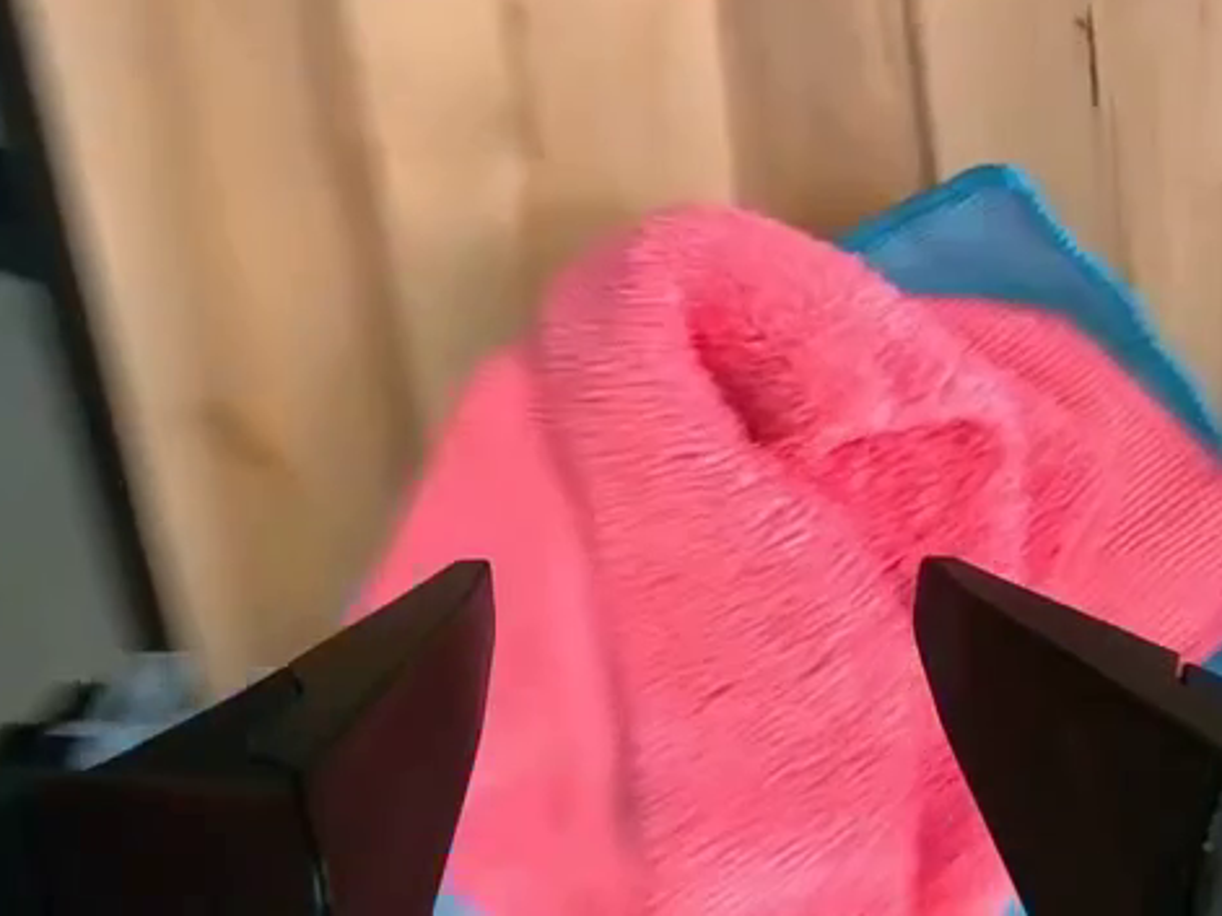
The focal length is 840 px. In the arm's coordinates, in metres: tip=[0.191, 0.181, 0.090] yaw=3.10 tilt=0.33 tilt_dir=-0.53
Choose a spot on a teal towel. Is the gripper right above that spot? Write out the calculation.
Teal towel: pixel (1010, 201)
Going straight down, the gripper lands at: (765, 505)
Offset right in the picture ≈ 0.042 m
Offset up in the picture ≈ 0.055 m
Picture right, in the arm's axes = (cos(yaw), sin(yaw)) = (cos(3.10), sin(3.10)) = (-0.999, 0.042)
Picture up, in the arm's axes = (-sin(yaw), cos(yaw)) = (-0.042, -0.999)
Move = offset right × picture right + offset up × picture up = 0.042 × (-0.999, 0.042) + 0.055 × (-0.042, -0.999) = (-0.044, -0.053) m
Goal = tip + move = (0.191, 0.181) + (-0.044, -0.053) = (0.147, 0.128) m
Distance to move = √((-0.044)² + (-0.053)²) = 0.069 m
Lined up (within 0.02 m)? 0.069 ≥ 0.02, so no
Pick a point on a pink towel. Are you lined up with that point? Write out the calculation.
Pink towel: pixel (828, 504)
Going straight down, the gripper lands at: (765, 505)
Offset right in the picture ≈ 0.011 m
Offset up in the picture ≈ -0.001 m
Picture right, in the arm's axes = (cos(yaw), sin(yaw)) = (cos(3.10), sin(3.10)) = (-0.999, 0.042)
Picture up, in the arm's axes = (-sin(yaw), cos(yaw)) = (-0.042, -0.999)
Move = offset right × picture right + offset up × picture up = 0.011 × (-0.999, 0.042) + (-0.001) × (-0.042, -0.999) = (-0.011, 0.001) m
Goal = tip + move = (0.191, 0.181) + (-0.011, 0.001) = (0.180, 0.182) m
Distance to move = √((-0.011)² + 0.001²) = 0.011 m
Lined up (within 0.02 m)? 0.011 < 0.02, so yes
